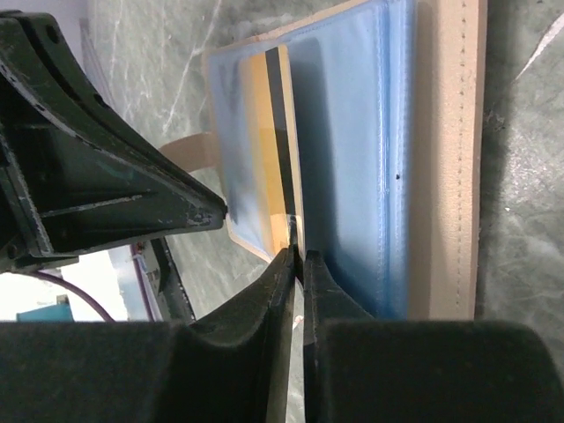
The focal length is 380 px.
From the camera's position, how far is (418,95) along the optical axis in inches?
3.69

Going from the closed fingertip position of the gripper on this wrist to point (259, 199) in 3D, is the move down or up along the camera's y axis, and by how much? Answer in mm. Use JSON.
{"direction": "up", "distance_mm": 23}

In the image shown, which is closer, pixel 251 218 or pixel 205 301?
pixel 251 218

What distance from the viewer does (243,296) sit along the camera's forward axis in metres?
0.10

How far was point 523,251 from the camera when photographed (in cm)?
8.4

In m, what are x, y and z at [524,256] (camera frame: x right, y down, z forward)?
(0.056, 0.011, 0.084)

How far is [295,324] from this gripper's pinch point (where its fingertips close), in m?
0.06

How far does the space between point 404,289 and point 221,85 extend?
134mm

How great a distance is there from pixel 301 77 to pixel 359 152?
0.126ft

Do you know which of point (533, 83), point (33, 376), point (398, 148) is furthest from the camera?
point (398, 148)

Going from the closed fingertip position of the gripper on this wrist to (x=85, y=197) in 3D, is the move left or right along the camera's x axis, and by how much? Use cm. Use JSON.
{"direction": "left", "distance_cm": 9.8}

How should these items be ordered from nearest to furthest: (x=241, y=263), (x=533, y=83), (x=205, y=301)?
(x=533, y=83) < (x=241, y=263) < (x=205, y=301)

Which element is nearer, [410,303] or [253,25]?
[410,303]

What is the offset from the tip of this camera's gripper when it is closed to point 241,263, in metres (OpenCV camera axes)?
(-0.032, 0.014, 0.088)

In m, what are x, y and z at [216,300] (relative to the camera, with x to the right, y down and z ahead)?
(-0.049, 0.068, 0.296)

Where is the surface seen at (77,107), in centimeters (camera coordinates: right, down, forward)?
(-8.7, -4.4, 17.0)

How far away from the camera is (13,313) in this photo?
2490 millimetres

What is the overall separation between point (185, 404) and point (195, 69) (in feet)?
0.74

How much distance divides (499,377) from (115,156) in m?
0.17

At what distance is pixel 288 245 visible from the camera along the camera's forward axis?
0.15m

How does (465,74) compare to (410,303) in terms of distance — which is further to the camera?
(410,303)

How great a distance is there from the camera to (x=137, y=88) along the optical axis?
37.0 cm

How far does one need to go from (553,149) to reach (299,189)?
0.256ft

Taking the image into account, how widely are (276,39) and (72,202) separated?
0.12m

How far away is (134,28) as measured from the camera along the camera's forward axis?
0.34 meters

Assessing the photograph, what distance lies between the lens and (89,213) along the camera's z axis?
191 millimetres

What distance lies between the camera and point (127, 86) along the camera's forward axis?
40.8 cm
